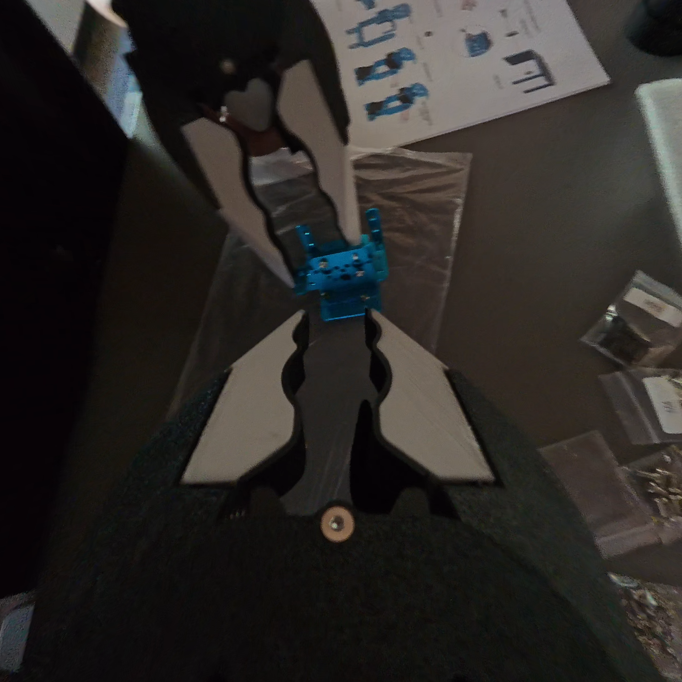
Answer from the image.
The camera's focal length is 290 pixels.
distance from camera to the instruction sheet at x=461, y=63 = 0.236 metres.
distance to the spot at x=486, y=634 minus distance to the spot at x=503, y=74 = -0.189 metres.
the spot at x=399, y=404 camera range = 0.081 metres.
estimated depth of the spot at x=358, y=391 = 0.193 metres.
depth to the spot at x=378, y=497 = 0.175 metres.
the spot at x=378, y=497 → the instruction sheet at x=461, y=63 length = 0.339 metres.
